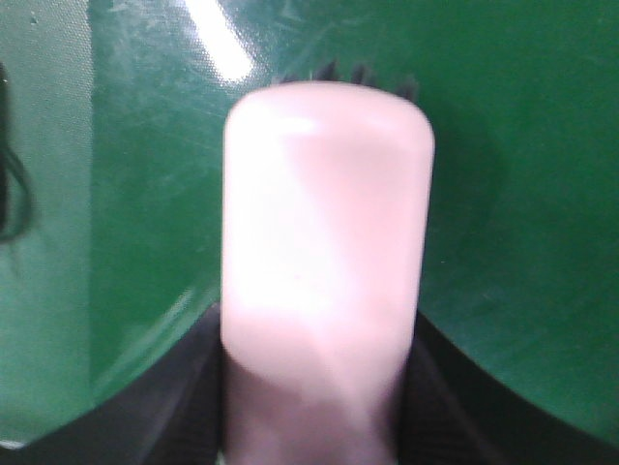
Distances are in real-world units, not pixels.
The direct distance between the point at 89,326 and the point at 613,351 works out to 249 millimetres.
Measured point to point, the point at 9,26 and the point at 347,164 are 184 millimetres apart.
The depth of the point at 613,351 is 214 millimetres.
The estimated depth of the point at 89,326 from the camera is 245 millimetres.
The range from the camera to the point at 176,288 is 232 millimetres.
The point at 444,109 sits 190 millimetres from the camera.
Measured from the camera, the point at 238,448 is 107 millimetres away.
